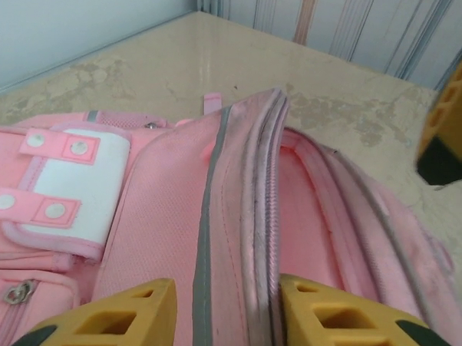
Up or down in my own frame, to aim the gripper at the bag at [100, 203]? Move the gripper down.
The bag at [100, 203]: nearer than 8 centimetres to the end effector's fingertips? No
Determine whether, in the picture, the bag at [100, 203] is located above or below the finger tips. In the picture, the bag at [100, 203] is above the finger tips.
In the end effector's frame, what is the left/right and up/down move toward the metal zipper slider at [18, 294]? Shift 117 millimetres left and 63 millimetres down.
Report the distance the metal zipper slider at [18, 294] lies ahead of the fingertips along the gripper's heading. 54 millimetres forward.
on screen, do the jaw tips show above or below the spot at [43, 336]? In the frame, the jaw tips are above the spot at [43, 336].
